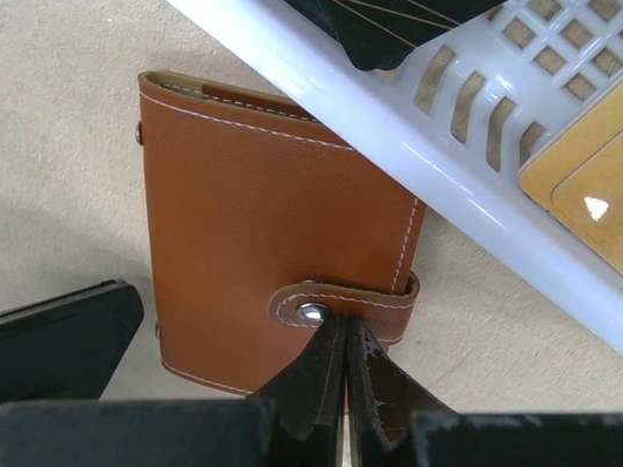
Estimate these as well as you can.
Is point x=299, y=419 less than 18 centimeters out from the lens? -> yes
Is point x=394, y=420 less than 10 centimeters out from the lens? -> yes
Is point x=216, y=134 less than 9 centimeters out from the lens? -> no
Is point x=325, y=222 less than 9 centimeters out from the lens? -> no
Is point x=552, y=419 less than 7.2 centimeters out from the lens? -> yes
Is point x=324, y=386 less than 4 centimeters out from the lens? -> no
